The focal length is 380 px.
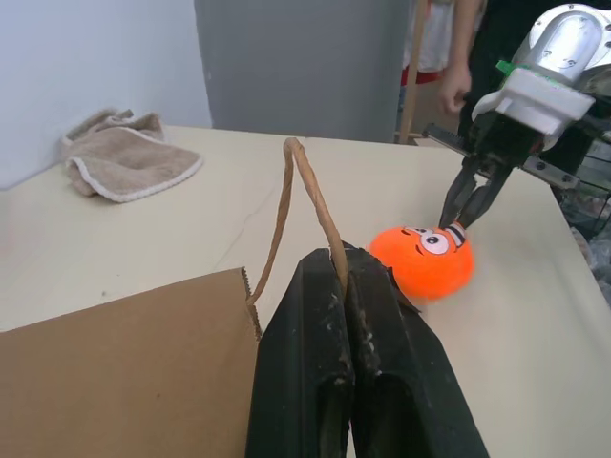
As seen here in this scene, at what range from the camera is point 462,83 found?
835mm

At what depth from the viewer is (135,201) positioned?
521 mm

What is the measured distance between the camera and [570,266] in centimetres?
37.7

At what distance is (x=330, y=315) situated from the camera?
6.3 centimetres

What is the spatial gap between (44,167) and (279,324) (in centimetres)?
69.6

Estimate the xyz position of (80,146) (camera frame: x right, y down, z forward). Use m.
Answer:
(-0.338, -0.128, 0.565)

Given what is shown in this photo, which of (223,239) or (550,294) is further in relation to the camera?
(223,239)

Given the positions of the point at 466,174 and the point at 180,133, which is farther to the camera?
the point at 180,133

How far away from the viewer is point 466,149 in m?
0.30

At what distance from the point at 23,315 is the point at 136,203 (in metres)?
0.22

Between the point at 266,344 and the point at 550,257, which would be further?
the point at 550,257

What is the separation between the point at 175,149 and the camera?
0.62 metres

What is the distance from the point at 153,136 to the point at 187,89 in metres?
0.28

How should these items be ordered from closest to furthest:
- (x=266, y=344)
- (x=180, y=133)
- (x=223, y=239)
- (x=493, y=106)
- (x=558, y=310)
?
(x=266, y=344)
(x=493, y=106)
(x=558, y=310)
(x=223, y=239)
(x=180, y=133)

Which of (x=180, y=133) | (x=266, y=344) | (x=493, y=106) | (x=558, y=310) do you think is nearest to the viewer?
(x=266, y=344)

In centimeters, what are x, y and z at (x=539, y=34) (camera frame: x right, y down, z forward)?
(18.0, -15.1, 28.5)

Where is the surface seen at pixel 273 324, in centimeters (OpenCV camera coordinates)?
(-0.6, 1.7, 6.7)

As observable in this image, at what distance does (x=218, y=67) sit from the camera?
942mm

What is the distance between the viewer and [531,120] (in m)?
0.24

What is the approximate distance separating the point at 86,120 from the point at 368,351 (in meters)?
0.74

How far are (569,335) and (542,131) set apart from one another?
0.18m

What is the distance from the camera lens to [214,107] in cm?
100.0

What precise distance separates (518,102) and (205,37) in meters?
0.86
